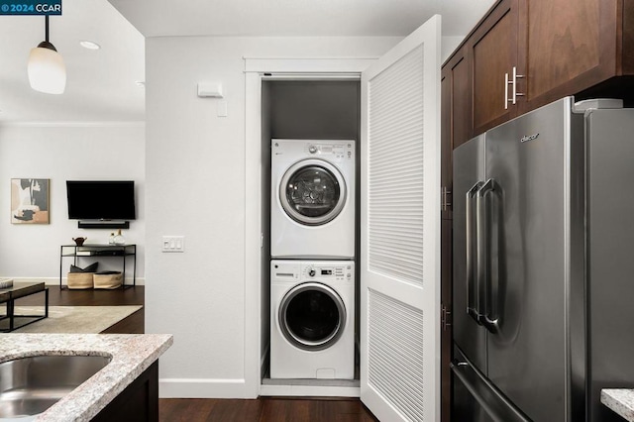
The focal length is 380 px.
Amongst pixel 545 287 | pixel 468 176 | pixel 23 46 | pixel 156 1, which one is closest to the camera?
pixel 545 287

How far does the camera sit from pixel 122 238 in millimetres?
6383

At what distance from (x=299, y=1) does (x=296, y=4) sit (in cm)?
4

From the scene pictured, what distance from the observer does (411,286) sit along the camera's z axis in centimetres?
203

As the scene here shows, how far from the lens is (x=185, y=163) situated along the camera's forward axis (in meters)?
2.65

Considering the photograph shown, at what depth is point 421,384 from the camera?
1983 mm

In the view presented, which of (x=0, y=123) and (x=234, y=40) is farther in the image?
(x=0, y=123)

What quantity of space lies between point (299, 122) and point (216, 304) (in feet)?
7.28

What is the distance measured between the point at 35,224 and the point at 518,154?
7.53 m

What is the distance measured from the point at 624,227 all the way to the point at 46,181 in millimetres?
7689

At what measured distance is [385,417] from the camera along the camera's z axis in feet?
7.54

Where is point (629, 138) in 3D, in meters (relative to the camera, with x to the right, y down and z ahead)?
(0.80, -0.19, 0.97)

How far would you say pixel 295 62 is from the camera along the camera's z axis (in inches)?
103

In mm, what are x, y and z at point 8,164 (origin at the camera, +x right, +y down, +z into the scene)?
(-5259, -785, 6453)

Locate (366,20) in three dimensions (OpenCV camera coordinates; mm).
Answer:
(310, -1206, 2395)

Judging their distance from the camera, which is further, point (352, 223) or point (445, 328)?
point (352, 223)

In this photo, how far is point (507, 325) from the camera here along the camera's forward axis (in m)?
1.29

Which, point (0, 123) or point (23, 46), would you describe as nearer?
point (23, 46)

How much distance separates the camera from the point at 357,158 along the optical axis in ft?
12.4

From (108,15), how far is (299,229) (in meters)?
2.02

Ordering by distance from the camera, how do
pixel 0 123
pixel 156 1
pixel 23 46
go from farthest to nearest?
pixel 0 123, pixel 23 46, pixel 156 1

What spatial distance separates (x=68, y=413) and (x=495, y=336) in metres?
1.30

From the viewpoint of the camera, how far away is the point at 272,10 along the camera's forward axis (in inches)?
89.8
